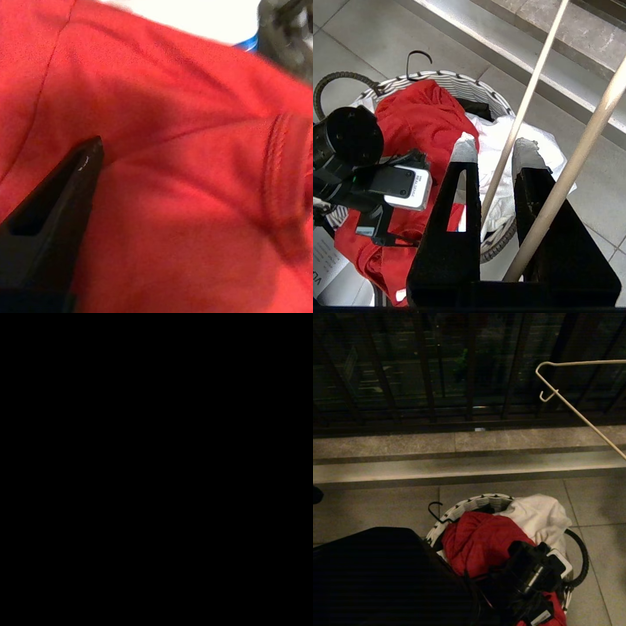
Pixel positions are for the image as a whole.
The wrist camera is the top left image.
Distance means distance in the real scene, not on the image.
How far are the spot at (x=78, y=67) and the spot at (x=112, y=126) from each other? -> 1.2 in
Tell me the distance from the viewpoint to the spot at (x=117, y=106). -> 5.4 in
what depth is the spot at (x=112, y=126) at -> 5.4 in
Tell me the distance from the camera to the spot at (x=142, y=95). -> 5.4 in
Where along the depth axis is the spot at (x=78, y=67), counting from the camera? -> 5.5 in
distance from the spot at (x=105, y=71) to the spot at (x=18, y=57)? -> 1.4 in
